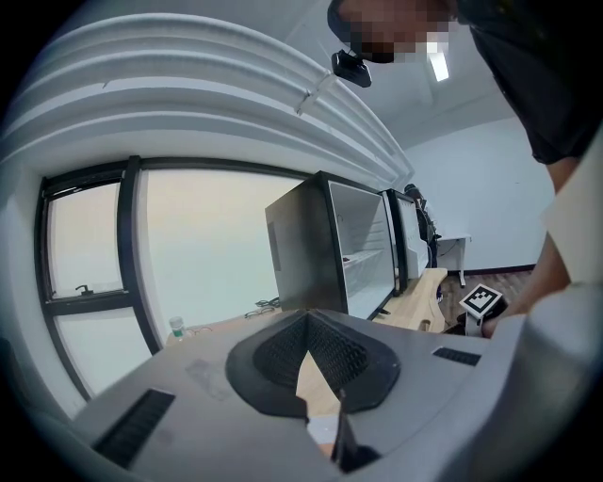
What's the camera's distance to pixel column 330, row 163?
1333 millimeters

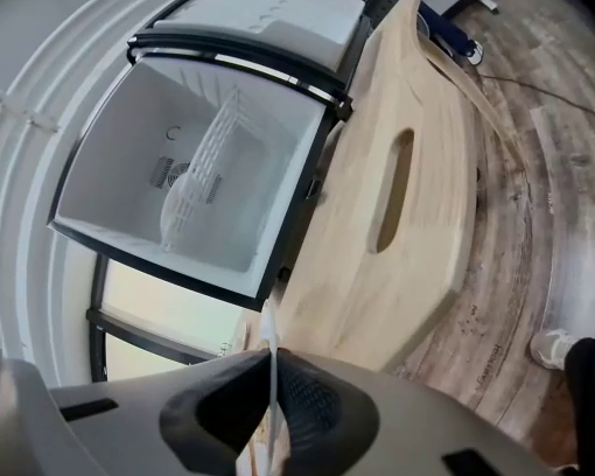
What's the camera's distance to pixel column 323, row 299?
172 millimeters

